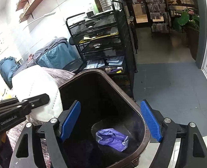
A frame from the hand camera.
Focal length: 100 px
Estimate how far from the lens the mask at column 37, row 88 is.
Options: 21.5 cm | 6.6 cm | 9.7 cm | 14.5 cm
14.5 cm
Check whether the distance from the camera to pixel column 143, row 145 exceeds 22 cm.
Options: No | Yes
No
Of the crumpled purple glove at column 112, row 139 and pixel column 54, row 41, which lies nearer to the camera?
Options: pixel column 54, row 41 | the crumpled purple glove at column 112, row 139
the crumpled purple glove at column 112, row 139
How far is the mask at column 37, row 88 located from the crumpled purple glove at column 112, row 139?
Options: 16.0 cm | 7.6 cm | 33.5 cm | 70.2 cm
33.5 cm
I'm checking: pixel column 147, row 67 further than 230 cm from the camera?
Options: Yes | No
No
As seen in the photo, which lies farther from the camera: pixel column 59, row 101 or pixel column 91, row 144?
Options: pixel column 91, row 144 | pixel column 59, row 101
pixel column 91, row 144
Taking depth into account, what's the distance between pixel column 91, row 144 and pixel column 147, row 67?
Options: 55.7 cm | 120.3 cm | 25.8 cm | 259.6 cm
120.3 cm
Can you tell how far pixel column 108, row 141 is from the camera?
Options: 18.7 cm | 34.8 cm
34.8 cm
